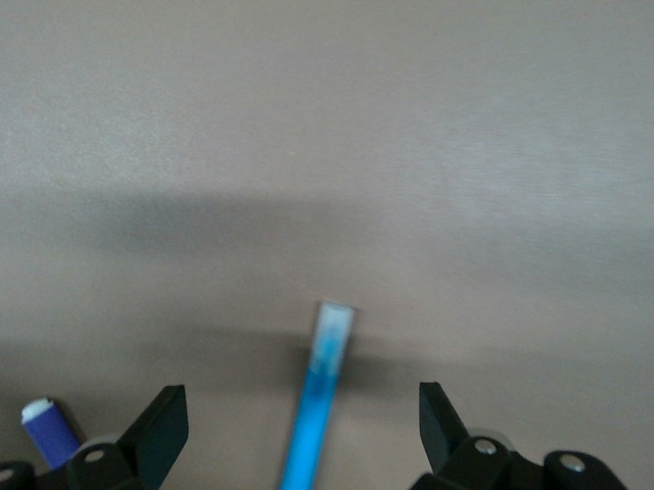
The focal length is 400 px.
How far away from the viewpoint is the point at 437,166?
0.642ft

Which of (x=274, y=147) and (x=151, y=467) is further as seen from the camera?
(x=274, y=147)

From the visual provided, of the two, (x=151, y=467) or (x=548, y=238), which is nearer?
(x=151, y=467)

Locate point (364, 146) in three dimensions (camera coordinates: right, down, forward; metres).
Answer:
(0.017, -0.050, 0.197)

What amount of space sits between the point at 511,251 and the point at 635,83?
0.319ft

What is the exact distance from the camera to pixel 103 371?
218mm

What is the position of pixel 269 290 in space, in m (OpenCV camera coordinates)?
(-0.031, 0.023, 0.208)

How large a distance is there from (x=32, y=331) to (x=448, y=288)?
228 mm

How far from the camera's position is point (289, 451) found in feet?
0.687

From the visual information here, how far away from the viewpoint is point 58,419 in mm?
217

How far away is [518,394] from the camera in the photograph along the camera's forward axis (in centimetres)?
20.7

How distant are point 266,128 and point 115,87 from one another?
80mm

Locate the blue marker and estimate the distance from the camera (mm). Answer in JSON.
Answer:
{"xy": [319, 398], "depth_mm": 203}

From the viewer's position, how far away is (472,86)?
19.0cm

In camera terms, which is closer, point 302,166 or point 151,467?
point 151,467

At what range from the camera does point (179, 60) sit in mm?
197

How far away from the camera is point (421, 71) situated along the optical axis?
19.1 cm

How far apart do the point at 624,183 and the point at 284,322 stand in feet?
0.602
